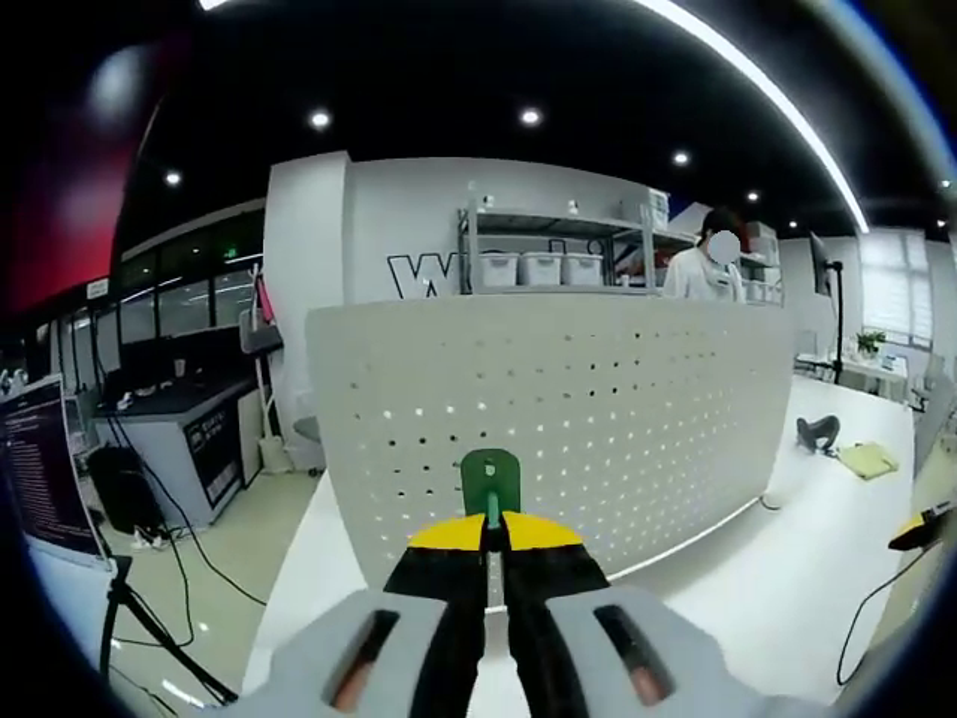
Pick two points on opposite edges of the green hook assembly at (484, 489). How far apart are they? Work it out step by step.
Physical size ≈ 2.4 cm
Edge pixels: (462, 489), (519, 489)
Size in pixels = 519 − 462 = 57 px
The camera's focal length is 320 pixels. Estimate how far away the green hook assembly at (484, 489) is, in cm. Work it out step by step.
Distance = focal length × physical size ÷ size in pixels = 320 × 2.4 ÷ 57 = 13.5 cm
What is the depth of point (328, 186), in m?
2.003
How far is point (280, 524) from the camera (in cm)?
141.7
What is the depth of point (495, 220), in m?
2.200
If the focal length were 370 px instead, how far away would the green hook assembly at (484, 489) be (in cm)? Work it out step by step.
Distance = focal length × physical size ÷ size in pixels = 370 × 2.4 ÷ 57 = 15.6 cm
